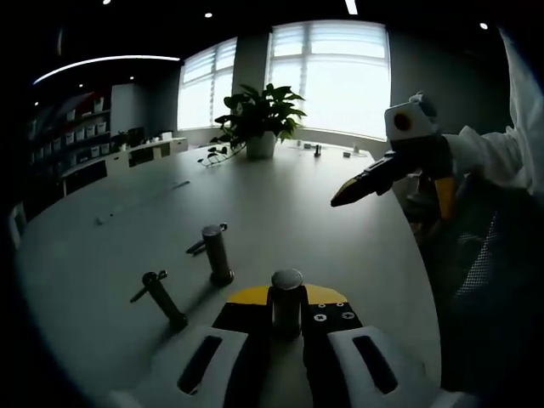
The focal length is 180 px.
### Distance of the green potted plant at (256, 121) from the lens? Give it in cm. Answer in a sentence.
The green potted plant at (256, 121) lies at roughly 69.1 cm from the camera.

